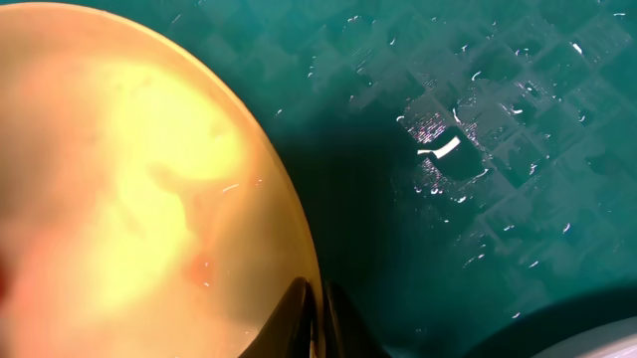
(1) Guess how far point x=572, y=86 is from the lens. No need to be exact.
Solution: 9 cm
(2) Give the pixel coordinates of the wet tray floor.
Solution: x=478, y=199
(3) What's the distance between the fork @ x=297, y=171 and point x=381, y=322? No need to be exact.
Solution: no fork in view
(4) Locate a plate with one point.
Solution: x=130, y=199
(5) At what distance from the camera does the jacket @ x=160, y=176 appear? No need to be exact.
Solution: jacket not found
